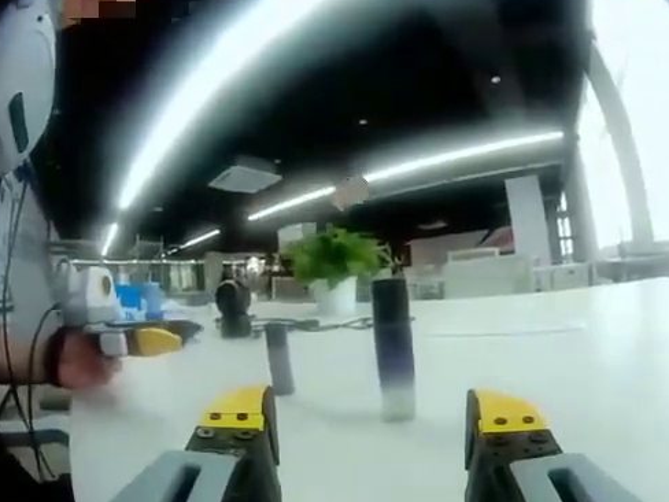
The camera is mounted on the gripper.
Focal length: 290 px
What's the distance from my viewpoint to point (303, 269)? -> 97.8 cm
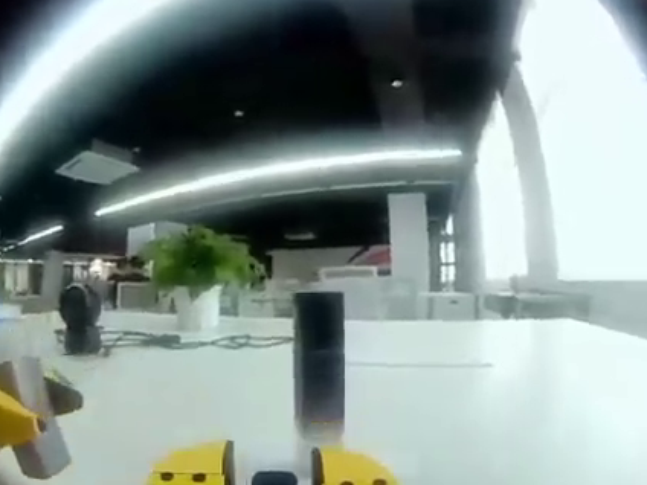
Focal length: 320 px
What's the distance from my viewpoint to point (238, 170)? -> 400.3 cm
